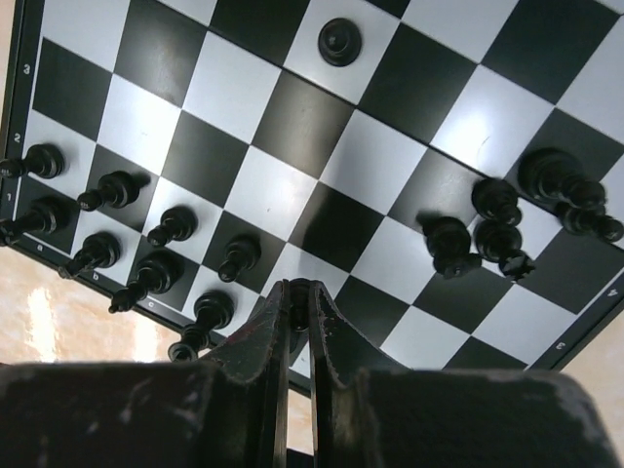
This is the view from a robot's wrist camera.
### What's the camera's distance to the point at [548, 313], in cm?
Roughly 16.5 cm from the viewpoint.

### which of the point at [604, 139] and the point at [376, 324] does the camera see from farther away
The point at [376, 324] is deeper.

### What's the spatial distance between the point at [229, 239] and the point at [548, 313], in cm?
Just about 14.5 cm.

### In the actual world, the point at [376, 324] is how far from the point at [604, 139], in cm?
Best guess: 11.5 cm.

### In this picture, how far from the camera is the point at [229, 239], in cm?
17.4 cm.

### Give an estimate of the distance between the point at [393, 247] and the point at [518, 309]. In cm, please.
Around 6.2 cm, point to point.

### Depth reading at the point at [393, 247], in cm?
Looks like 16.4 cm.

